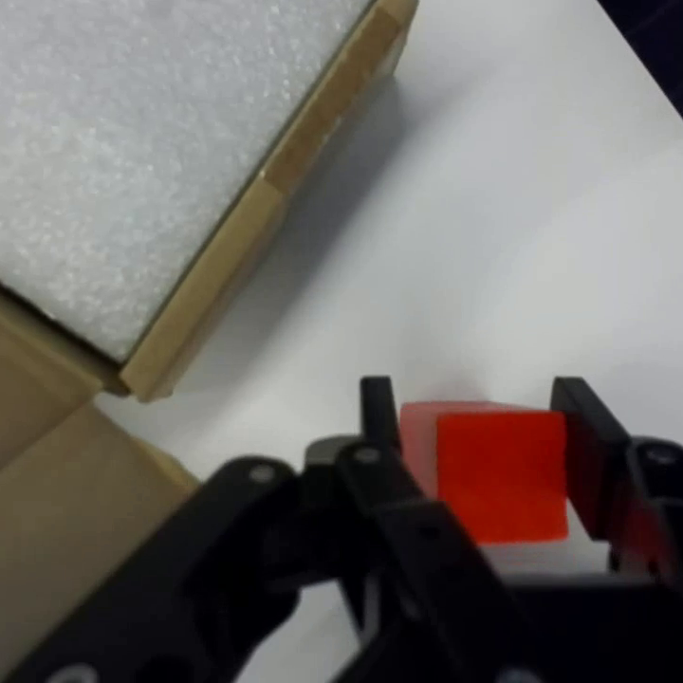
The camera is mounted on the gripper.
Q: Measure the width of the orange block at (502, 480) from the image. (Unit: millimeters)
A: Maybe 28mm.
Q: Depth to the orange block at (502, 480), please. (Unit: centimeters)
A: It's 15.5cm away.
